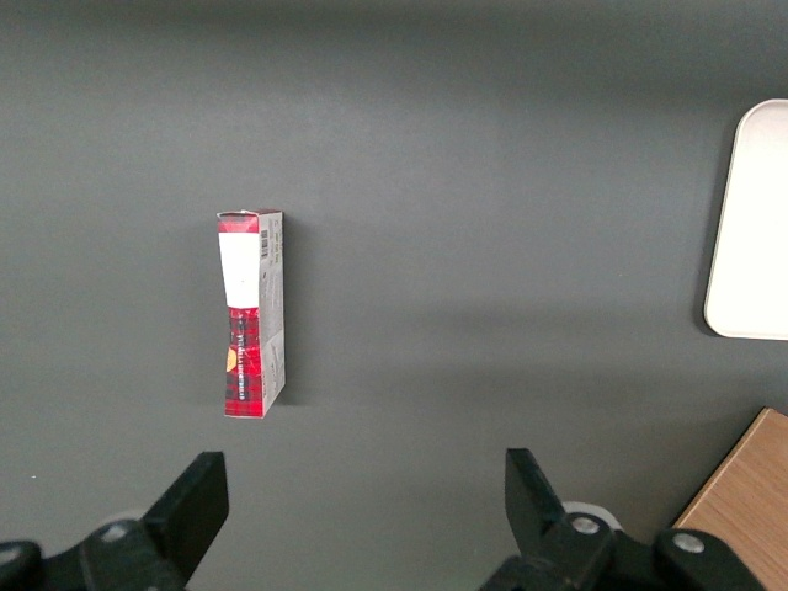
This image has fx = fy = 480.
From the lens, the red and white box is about 0.43 metres away.
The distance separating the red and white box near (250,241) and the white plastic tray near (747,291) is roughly 0.55 metres.
